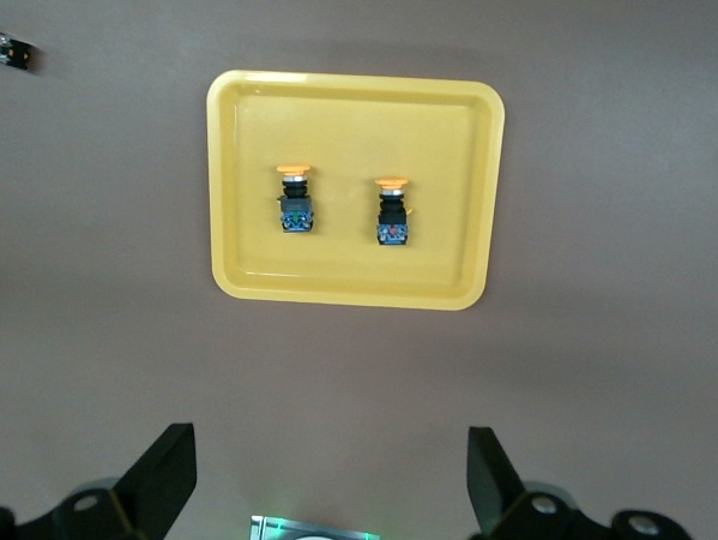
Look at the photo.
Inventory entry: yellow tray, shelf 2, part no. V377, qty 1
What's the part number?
The part number is V377.
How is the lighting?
The lighting is soft and a bit dim, with some glare on the tray's rim.
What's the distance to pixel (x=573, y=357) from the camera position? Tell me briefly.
Around 60.6 centimetres.
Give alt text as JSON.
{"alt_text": "Two small toy-like figures with orange tops lying on a yellow tray on a grey surface, with black gripper fingers at the bottom"}
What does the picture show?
A yellow tray on a grey surface holds two small dark and blue figures with orange tops, with black gripper fingers at the bottom edge.
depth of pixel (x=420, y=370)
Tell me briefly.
62.2 centimetres, roughly.
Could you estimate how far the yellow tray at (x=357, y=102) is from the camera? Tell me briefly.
54.2 centimetres or so.
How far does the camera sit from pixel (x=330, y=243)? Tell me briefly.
Maybe 58.6 centimetres.
